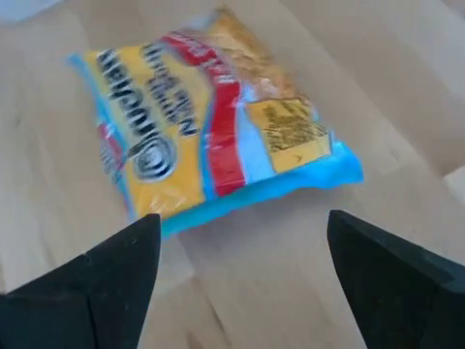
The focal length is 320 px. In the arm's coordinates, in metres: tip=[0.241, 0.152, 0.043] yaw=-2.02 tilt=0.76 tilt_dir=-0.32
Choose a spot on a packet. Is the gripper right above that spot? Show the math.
Packet: pixel (207, 131)
Spot straight below the gripper: (250, 253)
Error right in the picture ~ -0.018 m
Error up in the picture ~ 0.053 m
Picture right, in the arm's axes = (cos(yaw), sin(yaw)) = (cos(-2.02), sin(-2.02)) = (-0.434, -0.901)
Picture up, in the arm's axes = (-sin(yaw), cos(yaw)) = (0.901, -0.434)
Move = error right * picture right + error up * picture up = -0.018 * (-0.434, -0.901) + 0.053 * (0.901, -0.434) = (0.056, -0.007) m
Goal = tip + move = (0.241, 0.152) + (0.056, -0.007) = (0.297, 0.145) m
Length of the move = sqrt(0.056**2 + (-0.007)**2) = 0.056 m
Lined up (within 0.02 m)? 0.056 >= 0.02, so no
